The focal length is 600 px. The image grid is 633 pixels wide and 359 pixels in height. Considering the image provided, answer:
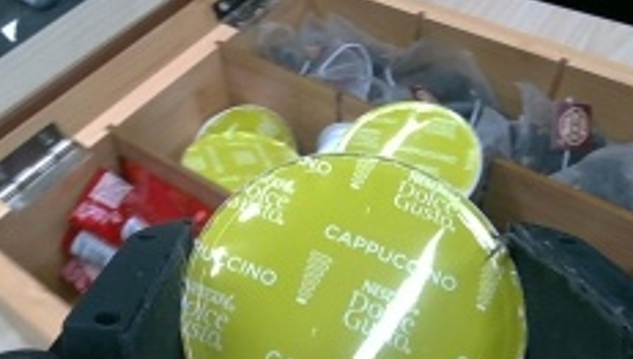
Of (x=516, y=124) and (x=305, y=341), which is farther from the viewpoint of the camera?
(x=516, y=124)

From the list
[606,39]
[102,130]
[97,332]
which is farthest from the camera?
[606,39]

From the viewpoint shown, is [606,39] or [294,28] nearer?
[294,28]

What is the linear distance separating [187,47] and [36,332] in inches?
5.94

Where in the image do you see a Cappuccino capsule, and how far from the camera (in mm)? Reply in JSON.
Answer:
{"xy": [349, 319], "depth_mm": 76}

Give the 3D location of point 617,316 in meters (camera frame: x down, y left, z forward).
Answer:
(0.016, -0.035, 0.068)

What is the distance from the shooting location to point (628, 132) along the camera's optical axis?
0.853ft

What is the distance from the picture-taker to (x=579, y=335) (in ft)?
0.24

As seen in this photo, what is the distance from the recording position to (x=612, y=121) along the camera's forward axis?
261mm

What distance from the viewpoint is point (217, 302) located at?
0.08m

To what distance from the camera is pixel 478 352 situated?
0.08 metres

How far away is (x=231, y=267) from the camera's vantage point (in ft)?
0.26

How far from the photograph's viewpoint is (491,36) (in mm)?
276

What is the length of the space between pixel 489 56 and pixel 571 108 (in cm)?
4.4

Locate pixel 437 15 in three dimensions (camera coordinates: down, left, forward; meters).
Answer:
(-0.077, -0.057, 0.291)

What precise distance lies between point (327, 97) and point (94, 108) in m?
0.10

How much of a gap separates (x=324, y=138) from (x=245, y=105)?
0.05m

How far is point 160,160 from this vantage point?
0.772 ft
